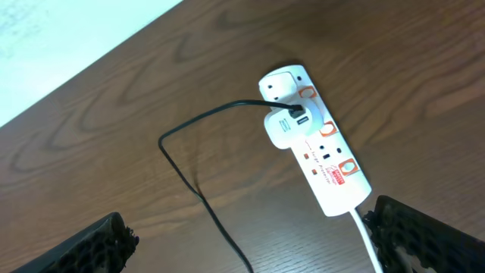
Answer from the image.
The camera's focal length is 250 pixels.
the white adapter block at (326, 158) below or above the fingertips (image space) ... above
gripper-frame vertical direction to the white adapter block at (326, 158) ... down
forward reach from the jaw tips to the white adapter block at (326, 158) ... 20.2 cm
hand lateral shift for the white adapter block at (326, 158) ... right 10.8 cm
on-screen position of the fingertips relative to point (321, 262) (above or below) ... above
